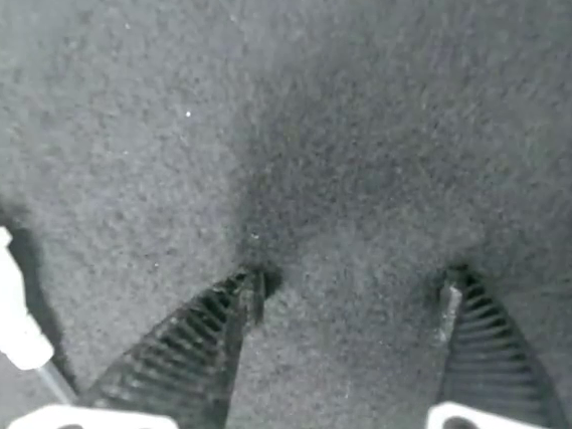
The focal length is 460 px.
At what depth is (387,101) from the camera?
9.2 cm

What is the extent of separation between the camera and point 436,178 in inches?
3.88

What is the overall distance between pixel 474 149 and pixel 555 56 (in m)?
0.022

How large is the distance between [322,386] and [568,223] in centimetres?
7.6

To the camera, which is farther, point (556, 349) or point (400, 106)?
point (556, 349)

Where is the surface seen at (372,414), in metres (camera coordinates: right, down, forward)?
(0.025, 0.058, 0.133)

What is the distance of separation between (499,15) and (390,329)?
0.249ft

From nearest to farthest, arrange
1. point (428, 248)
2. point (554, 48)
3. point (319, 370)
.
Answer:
point (554, 48) < point (428, 248) < point (319, 370)

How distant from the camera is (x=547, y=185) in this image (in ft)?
0.319

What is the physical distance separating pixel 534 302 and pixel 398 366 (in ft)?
0.125

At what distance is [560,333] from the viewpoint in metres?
0.115

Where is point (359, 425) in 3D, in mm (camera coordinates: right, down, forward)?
(22, 63, 136)

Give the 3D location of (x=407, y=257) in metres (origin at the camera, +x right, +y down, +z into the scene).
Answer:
(0.029, 0.010, 0.108)

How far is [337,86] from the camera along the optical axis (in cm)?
9.1

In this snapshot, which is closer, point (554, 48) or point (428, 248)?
point (554, 48)

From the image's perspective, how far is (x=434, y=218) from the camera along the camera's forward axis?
103 millimetres

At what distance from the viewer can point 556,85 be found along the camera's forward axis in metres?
0.088

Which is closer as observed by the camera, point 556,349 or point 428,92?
point 428,92

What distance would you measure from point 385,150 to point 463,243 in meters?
0.030

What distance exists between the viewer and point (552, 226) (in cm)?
10.2

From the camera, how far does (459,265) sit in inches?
4.25

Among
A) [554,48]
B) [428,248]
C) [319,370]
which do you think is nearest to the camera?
[554,48]
